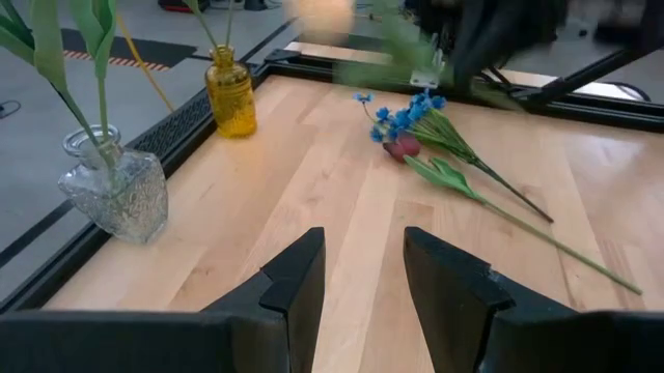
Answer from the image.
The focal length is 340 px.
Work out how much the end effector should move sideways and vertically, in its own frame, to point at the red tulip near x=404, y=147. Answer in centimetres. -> Right: 8.7 cm, then down: 5.2 cm.
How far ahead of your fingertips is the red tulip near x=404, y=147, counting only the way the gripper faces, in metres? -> 0.374 m.
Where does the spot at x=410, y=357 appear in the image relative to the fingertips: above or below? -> Below.
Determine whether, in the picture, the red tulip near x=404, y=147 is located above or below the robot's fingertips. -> Above.
